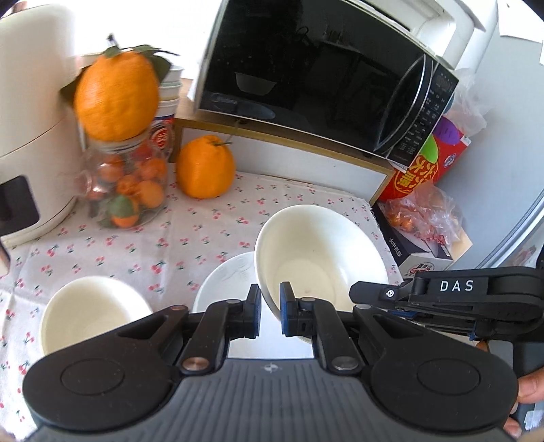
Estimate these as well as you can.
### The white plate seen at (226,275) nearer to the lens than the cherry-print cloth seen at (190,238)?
Yes

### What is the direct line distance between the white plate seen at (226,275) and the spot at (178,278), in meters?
0.065

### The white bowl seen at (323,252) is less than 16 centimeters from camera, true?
No

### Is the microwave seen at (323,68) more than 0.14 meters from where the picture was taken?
Yes

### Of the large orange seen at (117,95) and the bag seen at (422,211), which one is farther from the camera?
bag

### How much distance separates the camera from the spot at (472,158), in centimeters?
60.6

